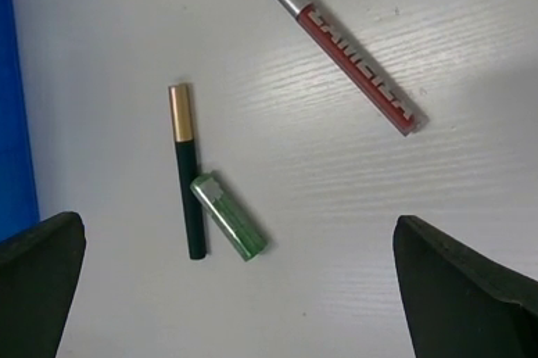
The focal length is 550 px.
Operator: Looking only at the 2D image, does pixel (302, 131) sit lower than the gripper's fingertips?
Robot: No.
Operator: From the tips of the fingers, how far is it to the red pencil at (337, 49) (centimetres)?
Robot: I'd put it at 18.3 centimetres.
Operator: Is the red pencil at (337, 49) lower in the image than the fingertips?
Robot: No.
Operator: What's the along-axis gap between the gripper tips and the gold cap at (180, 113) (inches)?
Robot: Estimated 7.5 inches.
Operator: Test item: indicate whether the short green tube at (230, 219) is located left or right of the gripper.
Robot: That's left.
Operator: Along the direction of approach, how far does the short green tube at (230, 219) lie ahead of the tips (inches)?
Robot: Still 5.0 inches.
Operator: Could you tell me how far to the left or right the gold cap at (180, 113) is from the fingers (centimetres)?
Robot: It comes to 5.0 centimetres to the left.
